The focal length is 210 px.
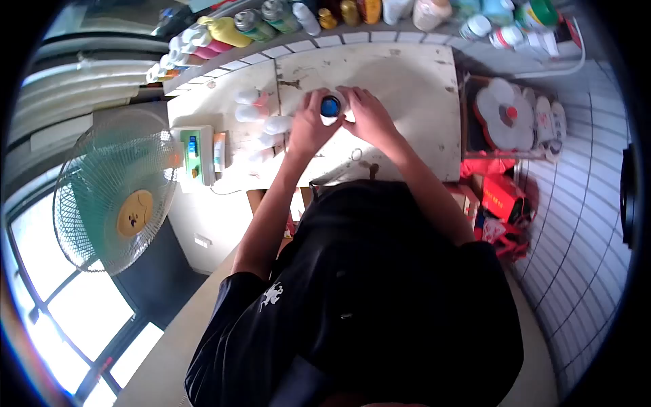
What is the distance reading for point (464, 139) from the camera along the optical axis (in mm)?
580

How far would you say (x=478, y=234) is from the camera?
111.5 centimetres

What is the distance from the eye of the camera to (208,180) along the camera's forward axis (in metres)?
0.638

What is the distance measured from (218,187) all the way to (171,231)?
1.425 m

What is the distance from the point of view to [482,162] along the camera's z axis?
3.139ft

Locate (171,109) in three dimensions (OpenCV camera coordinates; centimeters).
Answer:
(-57.5, -33.6, 60.2)

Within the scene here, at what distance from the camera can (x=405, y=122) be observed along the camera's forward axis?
0.479m

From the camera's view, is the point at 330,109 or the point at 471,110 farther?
the point at 471,110

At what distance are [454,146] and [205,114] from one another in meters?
0.781

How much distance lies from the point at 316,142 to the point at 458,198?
3.392ft

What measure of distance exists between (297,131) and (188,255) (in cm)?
226.9

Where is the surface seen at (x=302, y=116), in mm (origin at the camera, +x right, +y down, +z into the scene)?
(-32, -149, 373)

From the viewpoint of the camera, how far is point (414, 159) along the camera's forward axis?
35.2cm

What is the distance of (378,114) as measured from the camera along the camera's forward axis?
0.373 meters

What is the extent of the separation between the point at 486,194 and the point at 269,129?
1.168 meters

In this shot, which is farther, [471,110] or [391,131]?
[471,110]

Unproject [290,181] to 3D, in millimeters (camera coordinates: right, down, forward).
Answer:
(-54, -26, 376)

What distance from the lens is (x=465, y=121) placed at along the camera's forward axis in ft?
1.805

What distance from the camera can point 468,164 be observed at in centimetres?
98.3

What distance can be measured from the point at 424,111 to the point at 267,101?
42.7 centimetres
